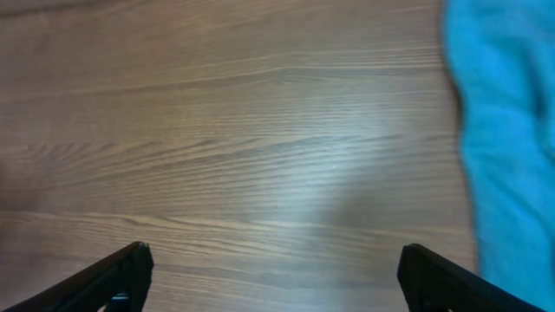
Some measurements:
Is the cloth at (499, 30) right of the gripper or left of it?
I'd say right.
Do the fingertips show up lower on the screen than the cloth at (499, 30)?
Yes.
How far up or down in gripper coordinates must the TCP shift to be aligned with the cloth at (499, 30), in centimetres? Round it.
Shift 7 cm up.
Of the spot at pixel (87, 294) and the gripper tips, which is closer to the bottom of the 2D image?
The spot at pixel (87, 294) is closer to the bottom edge than the gripper tips.
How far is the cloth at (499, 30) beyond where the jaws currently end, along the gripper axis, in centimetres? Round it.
Approximately 28 cm.
